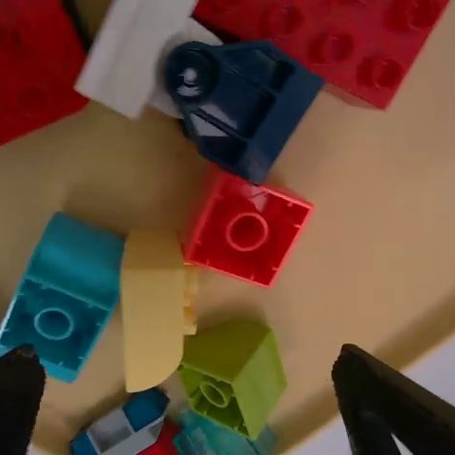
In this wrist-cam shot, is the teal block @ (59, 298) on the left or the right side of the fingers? left
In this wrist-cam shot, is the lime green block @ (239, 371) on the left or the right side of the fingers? right
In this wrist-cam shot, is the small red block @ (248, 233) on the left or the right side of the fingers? right
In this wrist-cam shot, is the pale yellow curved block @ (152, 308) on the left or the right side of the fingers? left
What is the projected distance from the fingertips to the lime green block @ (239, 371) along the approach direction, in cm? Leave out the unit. 3.0
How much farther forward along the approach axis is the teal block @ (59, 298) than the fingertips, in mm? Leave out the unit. 36
